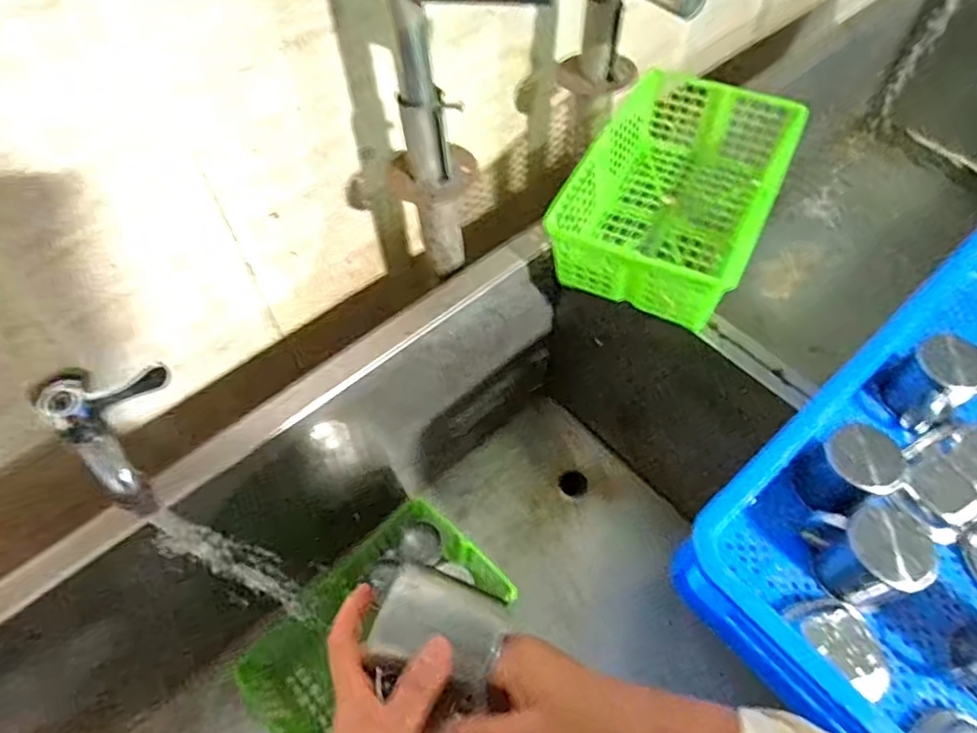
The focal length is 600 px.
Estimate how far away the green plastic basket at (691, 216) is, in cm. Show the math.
Edge pixels: (710, 79), (619, 302)
Physical size ~ 30.5 cm
Size in the image = sqrt((710 - 619)**2 + (302 - 79)**2) = 241 px
Distance from the camera = focal length * physical size / size in the image = 600 * 30.5 / 241 = 75.9 cm
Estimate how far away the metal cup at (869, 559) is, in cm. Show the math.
Edge pixels: (910, 517), (842, 600)
Physical size ~ 9.2 cm
Size in the image = sqrt((910 - 842)**2 + (600 - 517)**2) = 107 px
Distance from the camera = focal length * physical size / size in the image = 600 * 9.2 / 107 = 51.6 cm
